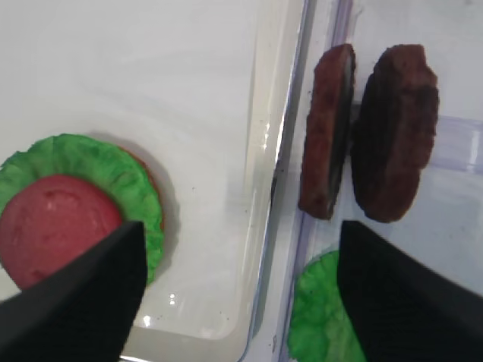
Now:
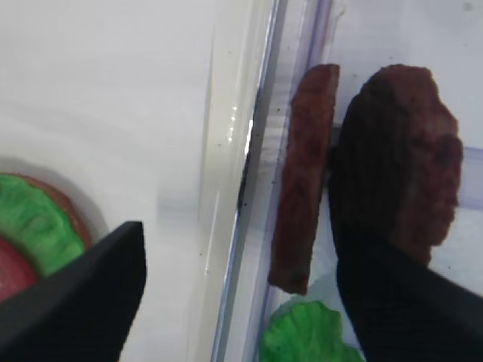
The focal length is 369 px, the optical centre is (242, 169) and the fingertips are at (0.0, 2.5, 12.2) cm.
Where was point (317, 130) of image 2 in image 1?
[332, 86]
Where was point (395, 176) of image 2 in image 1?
[391, 120]
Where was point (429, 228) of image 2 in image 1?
[414, 152]
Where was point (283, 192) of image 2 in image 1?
[308, 131]
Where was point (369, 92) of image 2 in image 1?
[379, 69]
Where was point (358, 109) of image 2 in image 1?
[372, 84]
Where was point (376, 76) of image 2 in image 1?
[383, 55]
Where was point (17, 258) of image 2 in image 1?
[109, 202]
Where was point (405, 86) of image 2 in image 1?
[401, 56]
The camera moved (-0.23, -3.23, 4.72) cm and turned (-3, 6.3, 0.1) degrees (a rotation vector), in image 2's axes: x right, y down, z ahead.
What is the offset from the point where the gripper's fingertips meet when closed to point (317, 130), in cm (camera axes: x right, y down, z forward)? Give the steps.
Match in image 1: (332, 86)
Lens distortion: small
Without the rotation = (332, 86) rotated by (3, -6.3, -0.1) degrees = (291, 67)
Shift in y = 67 - 130 = -63 px
Pixels from centre = 67 - 169 = -102 px
Depth = (focal length * move down - pixels from centre * move ahead) / shift = (369 * (-3.23) - (-102) * 4.72) / (-63) = (-1191.87 - (-481.44)) / (-63) = -710.43 / (-63) = 11.3 cm
Right of the camera = (x - centre x) * depth / focal length = (317 - 242) * 11.3 / 369 = 2.3 cm
Down from the camera = (y - centre y) * depth / focal length = (130 - 169) * 11.3 / 369 = -1.2 cm
From the fingertips = (right, down, depth) - fingertips = (2.3, -1.2, 11.3) - (0.0, 2.5, 12.2) = (2.3, -3.7, -0.9) cm
Would closing now pinch that exact spot? no
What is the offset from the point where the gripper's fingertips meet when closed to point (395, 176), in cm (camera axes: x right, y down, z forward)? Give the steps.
Match in image 1: (391, 120)
Lens distortion: small
Without the rotation = (391, 120) rotated by (3, -6.3, -0.1) degrees = (347, 102)
Shift in y = 102 - 176 = -74 px
Pixels from centre = 102 - 169 = -67 px
Depth = (focal length * move down - pixels from centre * move ahead) / shift = (369 * (-3.23) - (-67) * 4.72) / (-74) = (-1191.87 - (-316.24)) / (-74) = -875.63 / (-74) = 11.8 cm
Right of the camera = (x - centre x) * depth / focal length = (395 - 242) * 11.8 / 369 = 4.9 cm
Down from the camera = (y - centre y) * depth / focal length = (176 - 169) * 11.8 / 369 = 0.2 cm
From the fingertips = (right, down, depth) - fingertips = (4.9, 0.2, 11.8) - (0.0, 2.5, 12.2) = (4.9, -2.3, -0.4) cm
Would closing now pinch that exact spot? no
